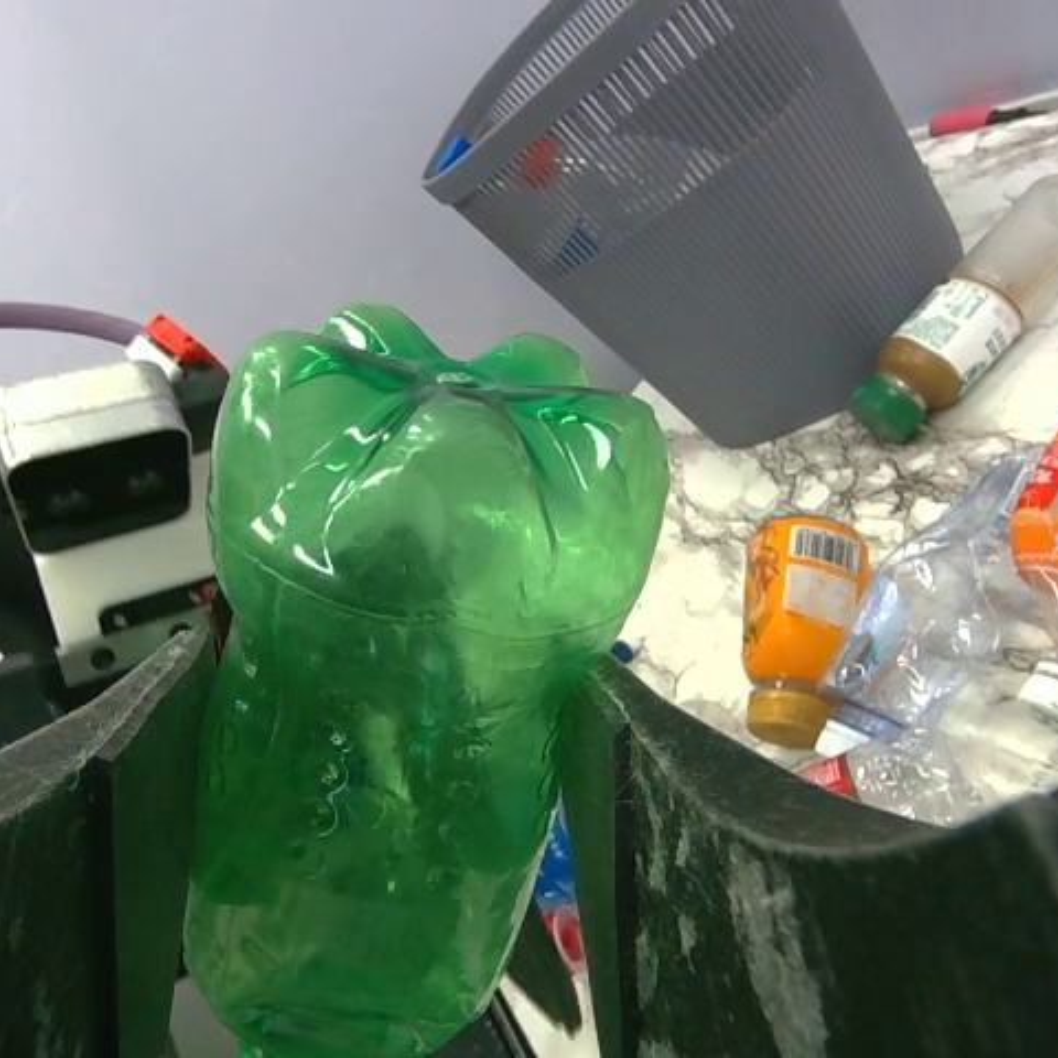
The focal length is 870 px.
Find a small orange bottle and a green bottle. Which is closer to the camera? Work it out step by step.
Small orange bottle: at (805, 563), depth ≈ 44.8 cm
Green bottle: at (437, 523), depth ≈ 10.9 cm
Compare the depths: 10.9 < 44.8
Closer: green bottle
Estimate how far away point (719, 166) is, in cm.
48.0
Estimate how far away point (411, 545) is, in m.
0.109
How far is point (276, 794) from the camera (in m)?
0.120
